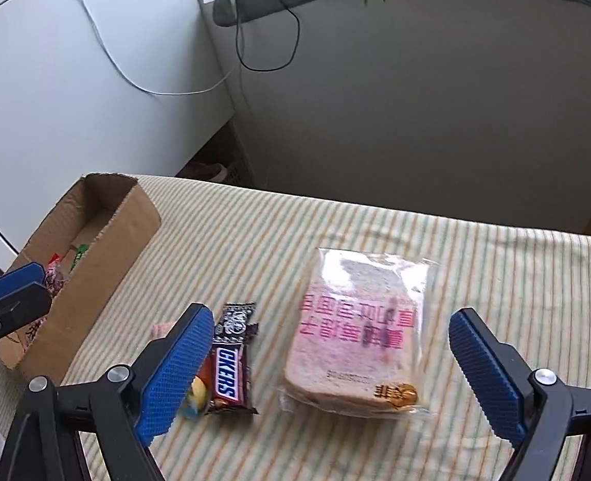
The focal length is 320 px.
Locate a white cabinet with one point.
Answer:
[45, 78]

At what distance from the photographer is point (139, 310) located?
0.930ft

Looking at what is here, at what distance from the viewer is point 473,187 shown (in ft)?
2.050

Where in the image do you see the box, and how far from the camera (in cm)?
[86,268], 26.2 cm

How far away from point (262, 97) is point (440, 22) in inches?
17.23

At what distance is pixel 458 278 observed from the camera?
0.225m

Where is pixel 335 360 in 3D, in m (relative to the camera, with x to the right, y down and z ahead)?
(0.022, 0.071, 0.176)

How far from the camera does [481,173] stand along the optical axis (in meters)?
0.588

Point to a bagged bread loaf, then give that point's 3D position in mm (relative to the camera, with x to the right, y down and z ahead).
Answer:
[358, 335], at (37, 57, 182)

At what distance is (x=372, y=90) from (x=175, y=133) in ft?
1.415

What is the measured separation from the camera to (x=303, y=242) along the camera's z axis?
28.9 cm

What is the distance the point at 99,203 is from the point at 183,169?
41.2 cm

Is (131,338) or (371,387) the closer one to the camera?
(371,387)

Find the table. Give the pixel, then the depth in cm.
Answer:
[533,289], 19.6 cm

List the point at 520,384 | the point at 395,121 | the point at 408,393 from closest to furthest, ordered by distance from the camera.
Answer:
the point at 520,384
the point at 408,393
the point at 395,121

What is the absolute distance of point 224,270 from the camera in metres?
0.290

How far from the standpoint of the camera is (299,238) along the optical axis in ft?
0.961

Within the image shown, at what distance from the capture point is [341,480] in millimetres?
158

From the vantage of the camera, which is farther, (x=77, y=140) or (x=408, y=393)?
(x=77, y=140)

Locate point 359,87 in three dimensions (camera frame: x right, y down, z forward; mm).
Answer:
(124, -306, 577)

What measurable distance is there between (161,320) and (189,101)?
55.3 centimetres
